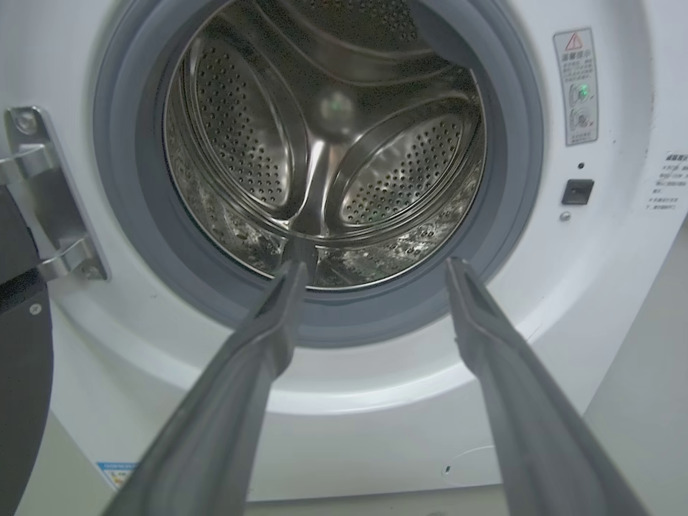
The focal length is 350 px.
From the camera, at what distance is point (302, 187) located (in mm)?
689

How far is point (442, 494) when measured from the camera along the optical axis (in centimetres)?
51.9

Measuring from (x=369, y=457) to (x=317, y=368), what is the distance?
6.34 inches

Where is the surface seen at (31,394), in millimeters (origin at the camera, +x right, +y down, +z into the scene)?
(-231, 101, 281)

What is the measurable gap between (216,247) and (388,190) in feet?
1.27

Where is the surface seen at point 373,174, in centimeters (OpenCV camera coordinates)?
(5.5, -16.0, 67.6)

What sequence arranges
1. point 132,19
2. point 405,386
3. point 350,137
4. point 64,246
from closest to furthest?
1. point 132,19
2. point 64,246
3. point 405,386
4. point 350,137

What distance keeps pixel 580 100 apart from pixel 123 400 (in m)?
0.50

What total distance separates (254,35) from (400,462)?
0.65 metres

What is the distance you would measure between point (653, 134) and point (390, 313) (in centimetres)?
26.3

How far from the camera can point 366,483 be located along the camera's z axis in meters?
0.49

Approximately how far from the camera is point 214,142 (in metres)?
0.66

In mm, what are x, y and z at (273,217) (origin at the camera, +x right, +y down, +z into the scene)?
(-140, -81, 725)

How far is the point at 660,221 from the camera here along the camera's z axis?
26.5cm

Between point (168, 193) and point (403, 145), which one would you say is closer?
point (168, 193)

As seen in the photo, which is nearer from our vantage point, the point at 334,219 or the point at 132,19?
the point at 132,19

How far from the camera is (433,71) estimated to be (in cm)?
57.9

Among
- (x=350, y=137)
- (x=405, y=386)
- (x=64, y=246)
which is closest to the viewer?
(x=64, y=246)

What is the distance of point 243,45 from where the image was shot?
563 millimetres

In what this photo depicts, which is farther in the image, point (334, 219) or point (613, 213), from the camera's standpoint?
point (334, 219)

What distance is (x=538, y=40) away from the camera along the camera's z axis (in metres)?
0.22

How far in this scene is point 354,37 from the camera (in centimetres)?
54.3

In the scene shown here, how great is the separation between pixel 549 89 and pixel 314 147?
1.508 ft
